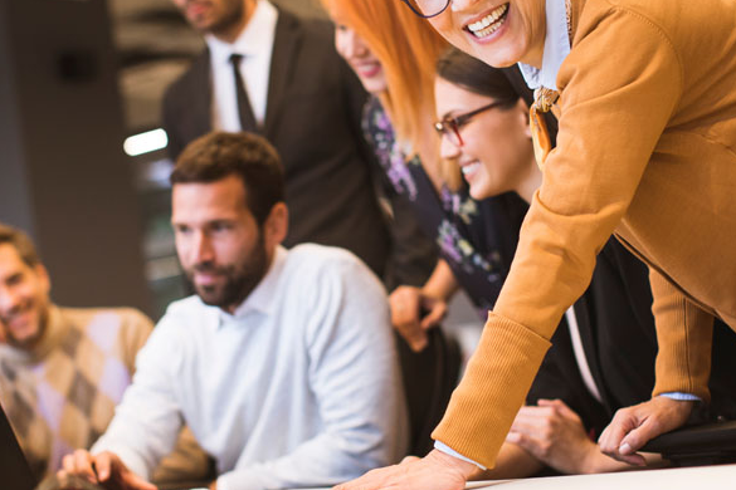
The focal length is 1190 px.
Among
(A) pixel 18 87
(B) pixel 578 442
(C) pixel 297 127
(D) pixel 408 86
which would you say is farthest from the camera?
(A) pixel 18 87

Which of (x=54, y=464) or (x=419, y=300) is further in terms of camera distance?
(x=54, y=464)

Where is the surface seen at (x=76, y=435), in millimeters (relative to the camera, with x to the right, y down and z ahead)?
(-801, 522, 3284)

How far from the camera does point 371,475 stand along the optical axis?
50.3 inches

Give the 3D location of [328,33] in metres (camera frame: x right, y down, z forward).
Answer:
(-0.10, -0.56, 3.10)

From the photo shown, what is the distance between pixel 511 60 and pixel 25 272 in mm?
2246

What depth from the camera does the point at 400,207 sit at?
9.47 ft

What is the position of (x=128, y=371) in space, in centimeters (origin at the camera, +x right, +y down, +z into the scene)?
(-68, 36, 339)

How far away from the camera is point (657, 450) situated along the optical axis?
5.41ft

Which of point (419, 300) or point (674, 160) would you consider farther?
point (419, 300)

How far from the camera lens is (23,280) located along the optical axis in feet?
11.1

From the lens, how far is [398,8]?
231 cm

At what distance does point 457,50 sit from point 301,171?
0.99 m

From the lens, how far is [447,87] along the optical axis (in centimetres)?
210

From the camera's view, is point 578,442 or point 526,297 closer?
point 526,297

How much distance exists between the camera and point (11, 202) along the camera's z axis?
6.62m

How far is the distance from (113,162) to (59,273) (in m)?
0.80

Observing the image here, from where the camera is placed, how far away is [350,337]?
91.5 inches

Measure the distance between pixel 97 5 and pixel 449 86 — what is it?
5.48 metres

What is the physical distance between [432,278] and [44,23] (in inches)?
185

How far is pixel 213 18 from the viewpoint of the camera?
3.14m

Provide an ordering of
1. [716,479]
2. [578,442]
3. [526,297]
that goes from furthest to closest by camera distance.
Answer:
[578,442]
[526,297]
[716,479]

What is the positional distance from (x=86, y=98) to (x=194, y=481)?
4.68m
